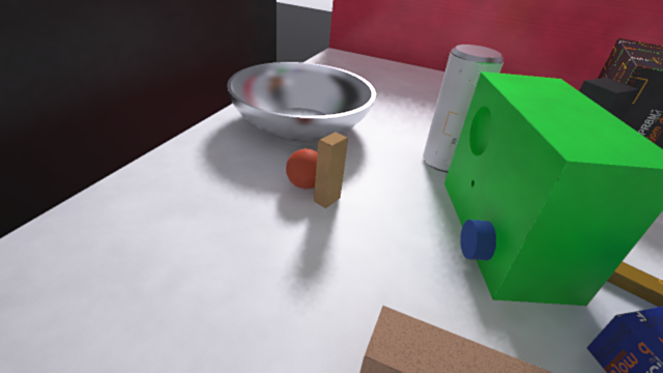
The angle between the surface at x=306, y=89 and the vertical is 45°.
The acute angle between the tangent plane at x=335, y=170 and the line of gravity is 0°.
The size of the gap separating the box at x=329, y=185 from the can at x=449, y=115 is 5.1 inches.
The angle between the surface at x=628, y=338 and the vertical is 0°.
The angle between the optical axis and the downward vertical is 54°.
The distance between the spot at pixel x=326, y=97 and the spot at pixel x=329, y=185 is 9.3 inches.
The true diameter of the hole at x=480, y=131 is 1.8 inches.
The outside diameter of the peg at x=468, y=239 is 1.3 inches.
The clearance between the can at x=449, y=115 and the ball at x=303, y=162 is 5.2 inches.
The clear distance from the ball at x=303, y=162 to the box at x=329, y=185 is 0.2 inches.
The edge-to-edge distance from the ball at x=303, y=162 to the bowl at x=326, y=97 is 1.4 inches.
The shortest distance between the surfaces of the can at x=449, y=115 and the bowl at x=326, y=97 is 2.9 inches.
